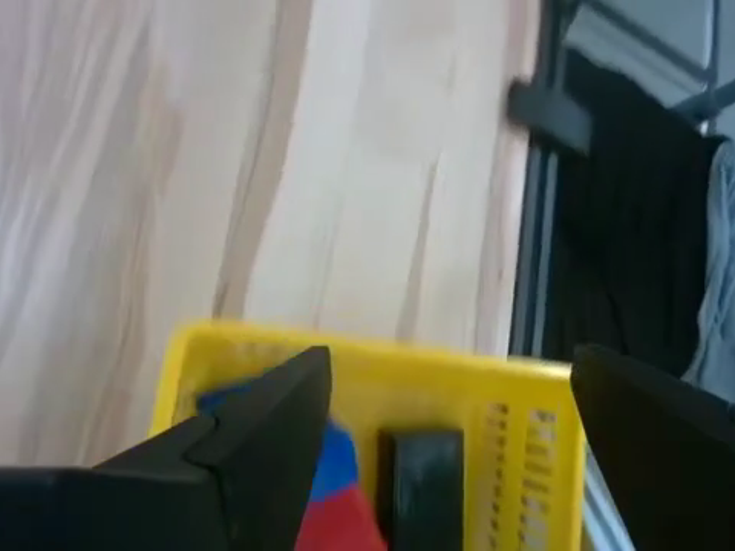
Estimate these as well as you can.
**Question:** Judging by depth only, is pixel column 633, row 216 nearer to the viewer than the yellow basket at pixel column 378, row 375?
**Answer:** no

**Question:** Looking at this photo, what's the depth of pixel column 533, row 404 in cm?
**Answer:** 20.0 centimeters

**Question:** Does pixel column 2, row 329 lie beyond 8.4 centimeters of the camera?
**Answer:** yes

